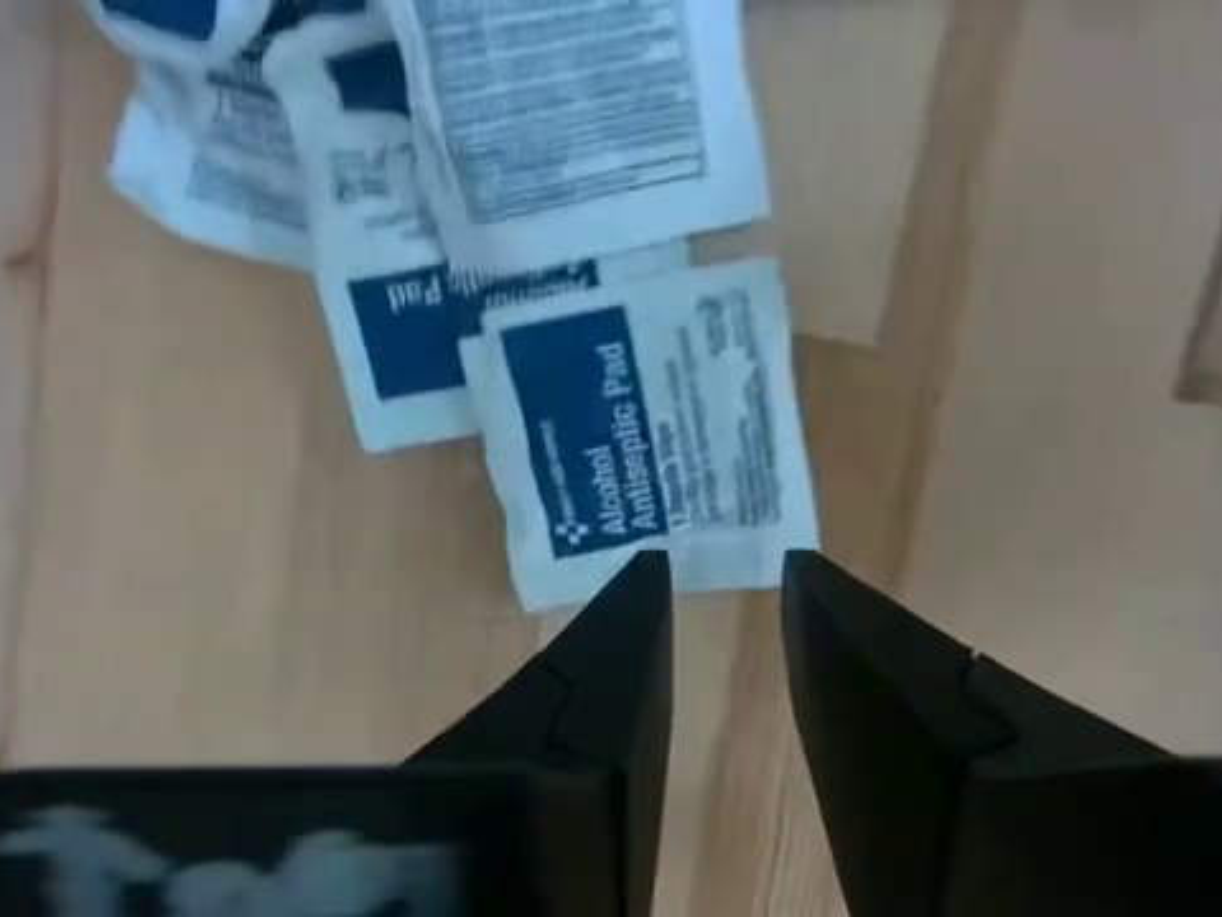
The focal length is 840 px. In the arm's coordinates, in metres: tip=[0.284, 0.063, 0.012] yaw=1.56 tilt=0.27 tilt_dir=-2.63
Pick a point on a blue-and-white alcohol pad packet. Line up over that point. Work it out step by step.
Blue-and-white alcohol pad packet: pixel (632, 434)
Spot straight below the gripper: (753, 561)
Offset right in the picture: about -0.018 m
Offset up in the picture: about 0.019 m
Picture right, in the arm's axes = (cos(yaw), sin(yaw)) = (cos(1.56), sin(1.56)) = (0.011, 1.000)
Picture up, in the arm's axes = (-sin(yaw), cos(yaw)) = (-1.000, 0.011)
Move = offset right * picture right + offset up * picture up = -0.018 * (0.011, 1.000) + 0.019 * (-1.000, 0.011) = (-0.019, -0.018) m
New position = tip + move = (0.284, 0.063) + (-0.019, -0.018) = (0.265, 0.045) m
Distance to move = sqrt((-0.019)^2 + (-0.018)^2) = 0.026 m
Already lined up (within 0.02 m)? 0.026 >= 0.02, so no
